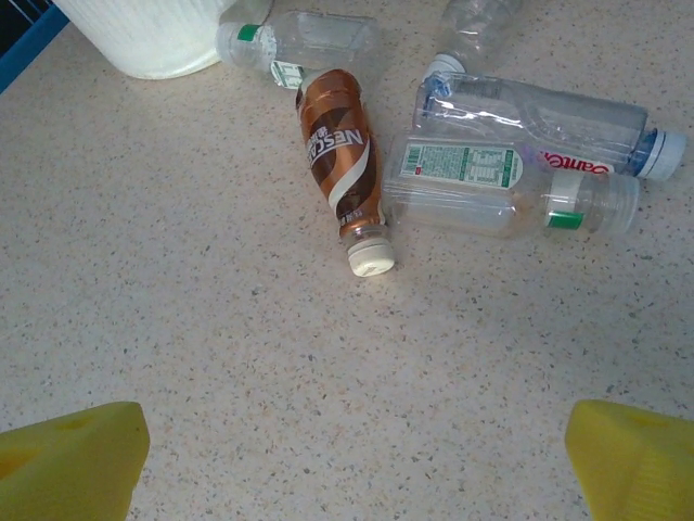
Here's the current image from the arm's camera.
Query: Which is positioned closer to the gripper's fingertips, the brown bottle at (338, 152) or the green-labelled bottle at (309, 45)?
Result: the brown bottle
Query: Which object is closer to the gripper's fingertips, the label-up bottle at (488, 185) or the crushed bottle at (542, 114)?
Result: the label-up bottle
